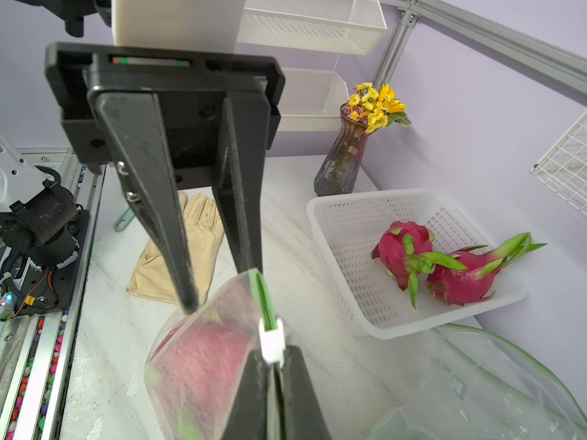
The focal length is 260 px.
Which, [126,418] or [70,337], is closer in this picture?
[126,418]

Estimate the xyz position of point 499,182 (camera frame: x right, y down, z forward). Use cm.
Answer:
(38.6, -6.7, 53.3)

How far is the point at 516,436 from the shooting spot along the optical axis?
445 mm

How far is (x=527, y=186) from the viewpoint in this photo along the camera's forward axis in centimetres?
49.5

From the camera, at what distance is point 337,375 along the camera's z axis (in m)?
0.43

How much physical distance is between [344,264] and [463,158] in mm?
327

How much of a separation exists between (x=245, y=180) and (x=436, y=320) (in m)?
0.41

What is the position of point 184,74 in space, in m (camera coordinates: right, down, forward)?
(-0.047, -0.059, 0.109)

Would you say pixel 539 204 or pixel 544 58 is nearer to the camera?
pixel 544 58

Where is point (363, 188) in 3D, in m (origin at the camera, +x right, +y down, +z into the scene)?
(0.197, -0.087, 0.779)

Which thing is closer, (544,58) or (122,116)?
(122,116)

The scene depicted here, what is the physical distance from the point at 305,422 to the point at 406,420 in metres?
0.46

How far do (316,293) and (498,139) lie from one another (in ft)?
1.42

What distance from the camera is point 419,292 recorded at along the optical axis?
56.1 centimetres

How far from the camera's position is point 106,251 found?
46.7cm

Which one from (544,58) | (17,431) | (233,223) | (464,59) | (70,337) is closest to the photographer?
(233,223)

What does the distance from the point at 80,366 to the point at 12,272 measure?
0.21 meters

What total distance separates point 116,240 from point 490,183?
2.411 feet

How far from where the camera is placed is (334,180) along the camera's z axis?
25.86 inches

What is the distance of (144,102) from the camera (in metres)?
0.10

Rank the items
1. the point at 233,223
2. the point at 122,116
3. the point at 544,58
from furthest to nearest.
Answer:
the point at 544,58 > the point at 233,223 > the point at 122,116

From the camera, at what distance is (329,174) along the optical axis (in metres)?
0.66

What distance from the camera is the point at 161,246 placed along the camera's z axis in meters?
0.10
